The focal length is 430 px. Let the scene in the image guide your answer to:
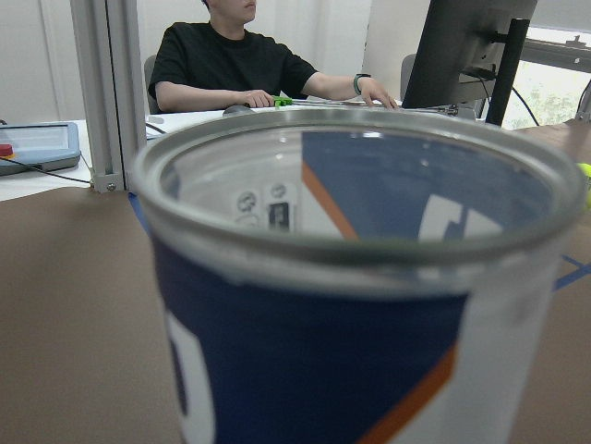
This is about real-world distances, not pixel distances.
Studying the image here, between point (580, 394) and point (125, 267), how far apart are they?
1.270 feet

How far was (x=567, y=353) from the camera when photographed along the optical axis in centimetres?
34.9

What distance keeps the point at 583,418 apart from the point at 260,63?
4.516 feet

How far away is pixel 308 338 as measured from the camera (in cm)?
11.3

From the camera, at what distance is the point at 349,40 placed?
229.1cm

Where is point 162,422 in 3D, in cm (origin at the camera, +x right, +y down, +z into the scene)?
(-8.2, 12.2, 26.4)

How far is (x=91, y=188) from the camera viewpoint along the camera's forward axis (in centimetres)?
52.4

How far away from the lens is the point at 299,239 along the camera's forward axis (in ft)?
0.387

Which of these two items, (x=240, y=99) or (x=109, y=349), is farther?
(x=240, y=99)

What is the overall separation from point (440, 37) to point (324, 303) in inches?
36.96

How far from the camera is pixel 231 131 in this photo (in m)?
0.194

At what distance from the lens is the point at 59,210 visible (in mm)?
481

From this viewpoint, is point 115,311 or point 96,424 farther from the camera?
point 115,311

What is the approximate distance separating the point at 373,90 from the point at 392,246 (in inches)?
51.60

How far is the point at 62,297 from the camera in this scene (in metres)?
0.356

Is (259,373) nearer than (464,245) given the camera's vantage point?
Yes

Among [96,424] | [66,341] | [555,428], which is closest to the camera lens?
[96,424]

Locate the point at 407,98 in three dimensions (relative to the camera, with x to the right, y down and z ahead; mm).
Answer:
(244, -273, 934)

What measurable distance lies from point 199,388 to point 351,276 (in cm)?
6.1

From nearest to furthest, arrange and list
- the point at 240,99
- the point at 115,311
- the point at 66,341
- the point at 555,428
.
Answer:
the point at 555,428 < the point at 66,341 < the point at 115,311 < the point at 240,99

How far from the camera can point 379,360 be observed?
11.9 centimetres

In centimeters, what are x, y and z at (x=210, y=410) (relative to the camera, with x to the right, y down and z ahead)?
(-2.6, 5.7, 13.1)

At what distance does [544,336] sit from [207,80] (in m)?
1.255
